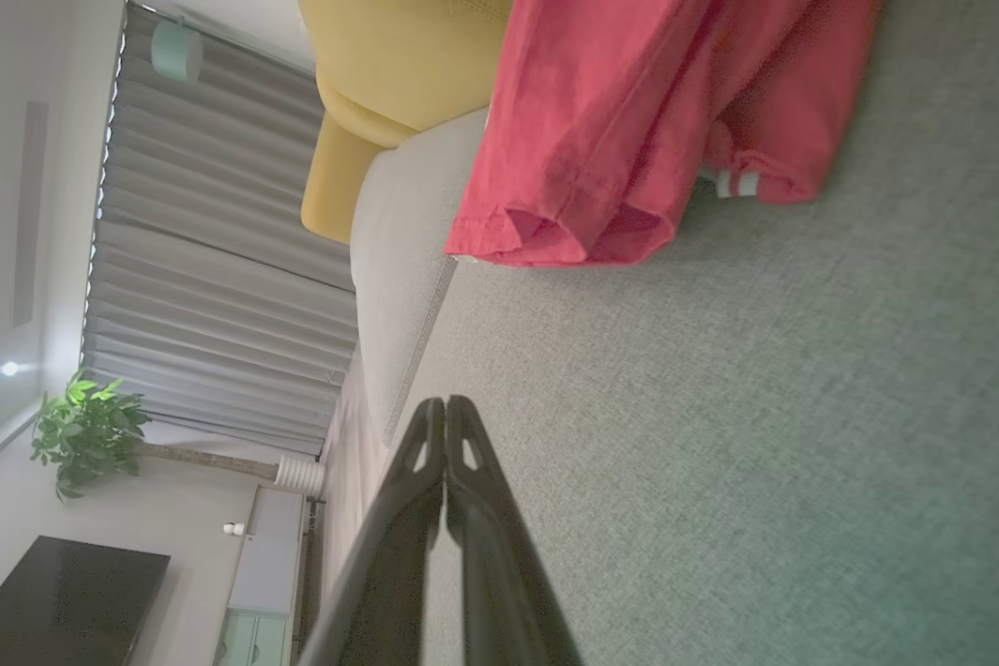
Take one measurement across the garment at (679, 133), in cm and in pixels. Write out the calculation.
Physical size ~ 13.2 cm
Edges: (486, 133), (841, 133)
Size in the image = 841 - 486 = 355 px
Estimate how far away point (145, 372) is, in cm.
385.3
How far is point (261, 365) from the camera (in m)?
4.02
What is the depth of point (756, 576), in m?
0.12
